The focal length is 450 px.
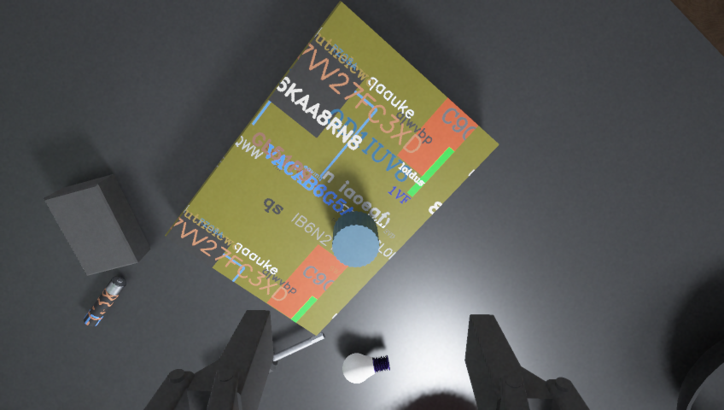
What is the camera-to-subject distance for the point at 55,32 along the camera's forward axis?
26.8cm

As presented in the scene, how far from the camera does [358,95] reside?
0.26m

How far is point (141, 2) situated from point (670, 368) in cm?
47.5

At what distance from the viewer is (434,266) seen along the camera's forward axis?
1.090 ft

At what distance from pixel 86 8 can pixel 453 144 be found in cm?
23.2

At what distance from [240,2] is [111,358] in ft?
0.94

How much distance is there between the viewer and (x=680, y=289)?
13.55 inches

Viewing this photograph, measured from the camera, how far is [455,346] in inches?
14.13

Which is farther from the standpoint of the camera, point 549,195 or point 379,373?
point 379,373

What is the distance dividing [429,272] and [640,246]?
15.6 cm

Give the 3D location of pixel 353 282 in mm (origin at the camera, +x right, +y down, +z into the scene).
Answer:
(-6, 53, 305)

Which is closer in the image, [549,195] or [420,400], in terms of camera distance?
[549,195]

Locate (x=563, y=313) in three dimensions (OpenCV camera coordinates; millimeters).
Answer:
(157, 84, 350)

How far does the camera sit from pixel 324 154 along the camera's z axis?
0.27 m

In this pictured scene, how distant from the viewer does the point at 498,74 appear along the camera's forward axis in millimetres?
283

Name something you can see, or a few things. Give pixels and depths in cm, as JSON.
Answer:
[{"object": "battery", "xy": [104, 301], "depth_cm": 32.4}, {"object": "bulb", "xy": [363, 366], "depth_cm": 34.2}, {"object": "block", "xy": [98, 225], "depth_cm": 29.0}, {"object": "book", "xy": [328, 169], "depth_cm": 27.5}, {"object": "cap", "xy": [355, 239], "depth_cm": 26.9}]

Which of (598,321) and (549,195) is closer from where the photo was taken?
(549,195)

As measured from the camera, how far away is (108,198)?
11.33 inches
